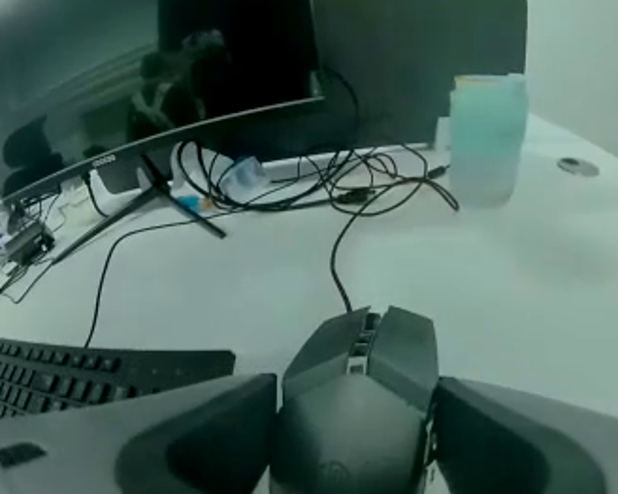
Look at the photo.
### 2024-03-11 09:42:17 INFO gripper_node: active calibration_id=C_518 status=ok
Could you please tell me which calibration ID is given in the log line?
The calibration ID in the log line is C_518.

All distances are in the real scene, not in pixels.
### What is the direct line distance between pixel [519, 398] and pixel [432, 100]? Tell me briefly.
Approximately 432 millimeters.

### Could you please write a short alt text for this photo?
A wrist-camera view of a white desk with a computer mouse between gripper jaws, a keyboard, a monitor, tangled black cables and a teal container.

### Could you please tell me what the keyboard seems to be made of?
The keyboard seems to be made of plastic.

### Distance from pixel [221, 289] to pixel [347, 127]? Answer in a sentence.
That's roughly 308 millimeters.

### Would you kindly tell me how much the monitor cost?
I'm sorry, but I can't tell the monitor's price from this photo.

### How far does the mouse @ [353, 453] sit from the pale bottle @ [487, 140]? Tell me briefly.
Around 274 millimeters, point to point.

